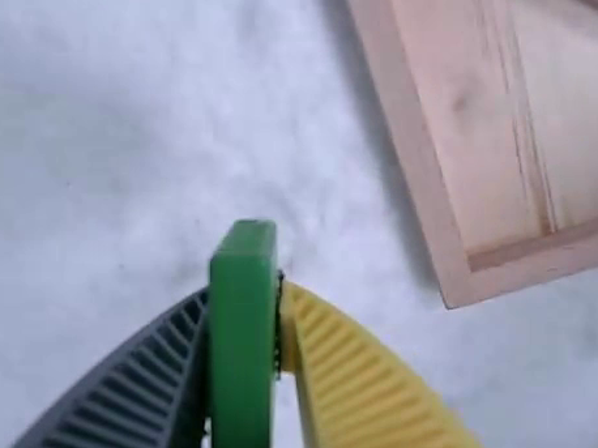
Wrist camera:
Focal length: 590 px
- the spot at pixel [584, 295] range from camera (centimetres): 18.4
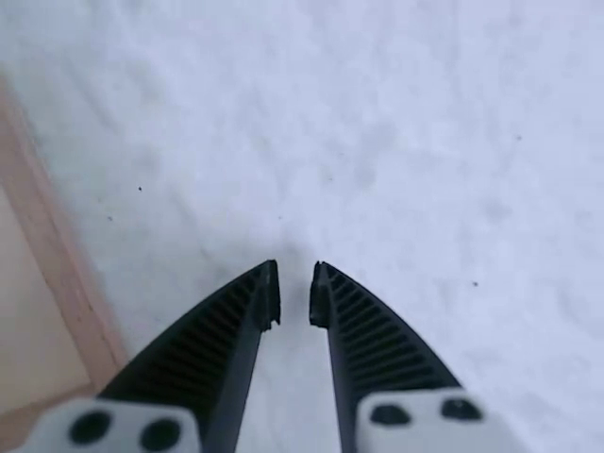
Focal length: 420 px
- the spot at pixel [57, 133] range from camera (centimetres): 13.7
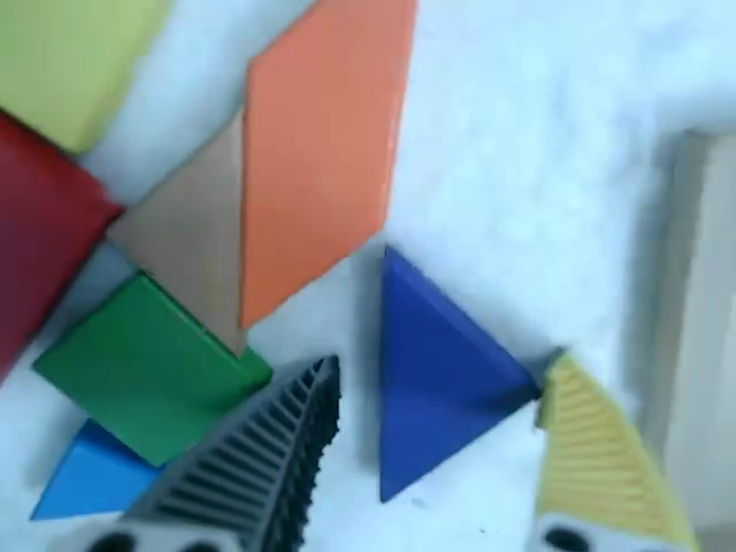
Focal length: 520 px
- the spot at pixel [683, 366] range from camera (centimetres): 10.8
